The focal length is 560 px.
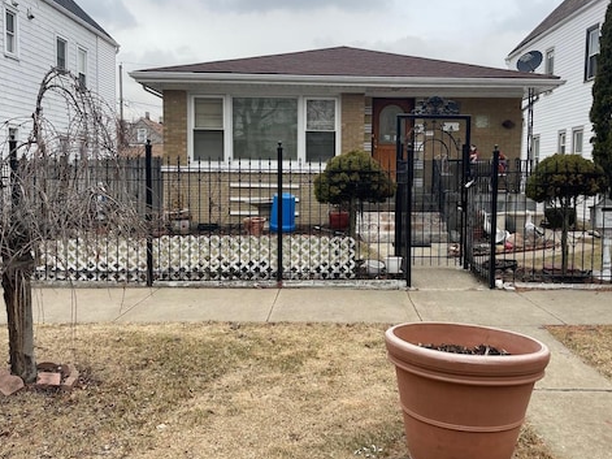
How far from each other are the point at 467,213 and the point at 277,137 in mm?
6172

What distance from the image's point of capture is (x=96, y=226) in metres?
3.93

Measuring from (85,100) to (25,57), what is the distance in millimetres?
14513

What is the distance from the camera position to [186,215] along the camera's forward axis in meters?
12.6

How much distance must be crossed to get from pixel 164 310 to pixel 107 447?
349cm

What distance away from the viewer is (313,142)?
45.5 ft

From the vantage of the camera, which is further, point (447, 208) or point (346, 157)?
point (447, 208)

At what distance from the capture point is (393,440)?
3.39m

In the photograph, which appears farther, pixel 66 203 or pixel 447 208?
pixel 447 208

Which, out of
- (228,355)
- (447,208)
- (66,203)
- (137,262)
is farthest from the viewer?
(447,208)

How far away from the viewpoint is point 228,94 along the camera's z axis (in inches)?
536

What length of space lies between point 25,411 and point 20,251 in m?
1.09

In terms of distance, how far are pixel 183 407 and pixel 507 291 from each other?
533cm

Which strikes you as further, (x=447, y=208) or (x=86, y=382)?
(x=447, y=208)

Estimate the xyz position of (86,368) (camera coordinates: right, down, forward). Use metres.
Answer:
(-1.75, 1.11, 4.66)

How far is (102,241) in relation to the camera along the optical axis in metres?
4.19

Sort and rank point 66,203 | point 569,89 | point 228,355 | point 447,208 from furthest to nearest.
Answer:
point 569,89, point 447,208, point 228,355, point 66,203

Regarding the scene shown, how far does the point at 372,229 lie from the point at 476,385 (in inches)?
381

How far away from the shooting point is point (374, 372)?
15.0 feet

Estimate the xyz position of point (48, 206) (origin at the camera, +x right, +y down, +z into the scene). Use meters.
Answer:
(-1.58, -0.15, 3.59)

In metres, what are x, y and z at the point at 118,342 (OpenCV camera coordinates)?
(-1.74, 1.05, 5.41)

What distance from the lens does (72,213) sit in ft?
12.2

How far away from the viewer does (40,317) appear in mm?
6465
